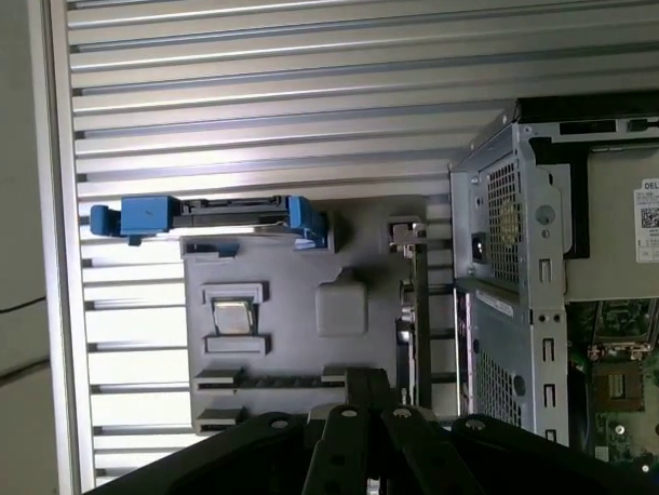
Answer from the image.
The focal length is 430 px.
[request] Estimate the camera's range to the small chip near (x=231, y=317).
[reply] 373 millimetres
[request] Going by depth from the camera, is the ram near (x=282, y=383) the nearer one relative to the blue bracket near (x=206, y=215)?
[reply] no
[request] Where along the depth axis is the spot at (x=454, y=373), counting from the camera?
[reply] 374 millimetres
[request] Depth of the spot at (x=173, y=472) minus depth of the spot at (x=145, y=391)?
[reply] -312 millimetres
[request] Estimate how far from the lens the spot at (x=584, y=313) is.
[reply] 348 millimetres
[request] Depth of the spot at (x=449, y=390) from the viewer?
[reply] 375 millimetres
